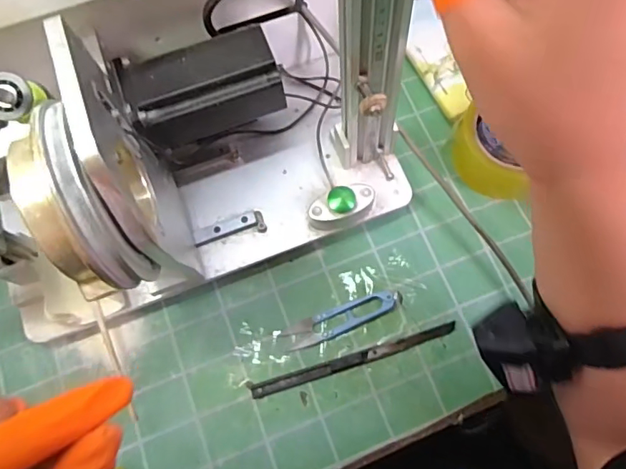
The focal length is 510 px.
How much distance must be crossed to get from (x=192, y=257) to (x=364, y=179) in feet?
0.547

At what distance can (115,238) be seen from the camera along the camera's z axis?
29.5cm

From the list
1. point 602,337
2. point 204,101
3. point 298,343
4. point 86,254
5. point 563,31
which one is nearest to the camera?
point 563,31

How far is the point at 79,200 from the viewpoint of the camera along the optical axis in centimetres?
27.7

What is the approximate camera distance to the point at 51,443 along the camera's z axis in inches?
7.95

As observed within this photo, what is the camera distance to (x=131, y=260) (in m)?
0.311

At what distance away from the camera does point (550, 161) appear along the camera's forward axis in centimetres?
19.6

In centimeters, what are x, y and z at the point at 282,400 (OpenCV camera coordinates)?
(-2.4, 13.9, 42.5)

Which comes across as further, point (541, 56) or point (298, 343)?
point (298, 343)

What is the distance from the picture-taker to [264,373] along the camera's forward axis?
1.418 ft

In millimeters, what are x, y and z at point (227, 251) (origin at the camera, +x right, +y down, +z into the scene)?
(-73, 15, 448)

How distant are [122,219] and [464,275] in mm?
291

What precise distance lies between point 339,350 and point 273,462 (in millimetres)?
102

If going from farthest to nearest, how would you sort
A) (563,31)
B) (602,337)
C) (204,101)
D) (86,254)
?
(204,101) → (86,254) → (602,337) → (563,31)

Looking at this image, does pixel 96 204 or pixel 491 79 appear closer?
pixel 491 79

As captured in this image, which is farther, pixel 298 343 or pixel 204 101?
pixel 298 343

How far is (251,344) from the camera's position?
44.0 cm

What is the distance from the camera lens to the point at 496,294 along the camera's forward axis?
43.3 centimetres

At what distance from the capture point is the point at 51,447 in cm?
20.2

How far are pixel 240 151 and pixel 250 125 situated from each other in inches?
1.12

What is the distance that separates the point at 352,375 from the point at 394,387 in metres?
0.037

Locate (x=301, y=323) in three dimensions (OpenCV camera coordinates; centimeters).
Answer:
(-0.9, 7.8, 44.3)

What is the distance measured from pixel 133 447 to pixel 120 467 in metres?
0.017
